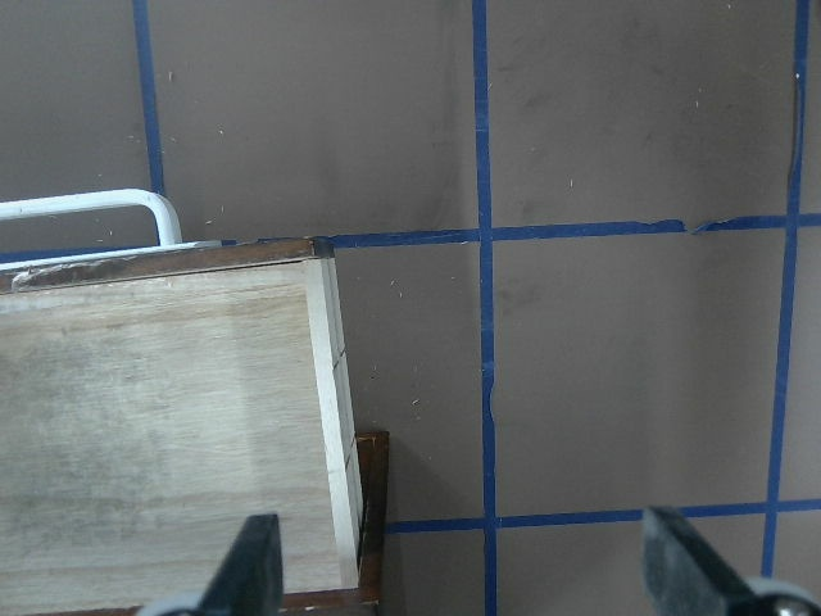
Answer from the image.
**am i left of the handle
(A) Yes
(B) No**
B

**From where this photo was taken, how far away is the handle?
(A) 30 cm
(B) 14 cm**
A

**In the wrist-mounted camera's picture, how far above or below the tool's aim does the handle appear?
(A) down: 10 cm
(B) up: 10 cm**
B

